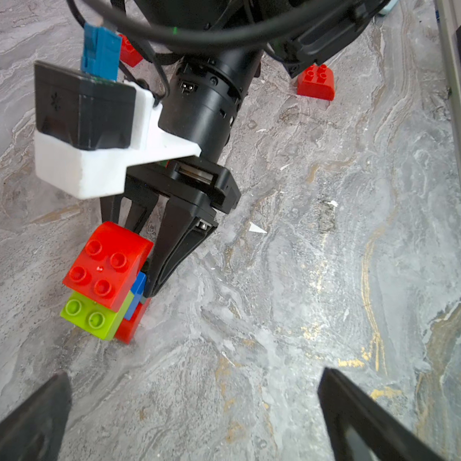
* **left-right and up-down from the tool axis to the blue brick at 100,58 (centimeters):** left: 4.0, then up: 10.1
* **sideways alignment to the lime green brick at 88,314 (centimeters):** left: 6.2
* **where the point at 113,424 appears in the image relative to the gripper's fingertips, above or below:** below
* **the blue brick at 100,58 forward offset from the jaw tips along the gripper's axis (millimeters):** 67
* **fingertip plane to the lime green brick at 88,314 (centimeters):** 5.2
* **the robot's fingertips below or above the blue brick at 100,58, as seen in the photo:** below
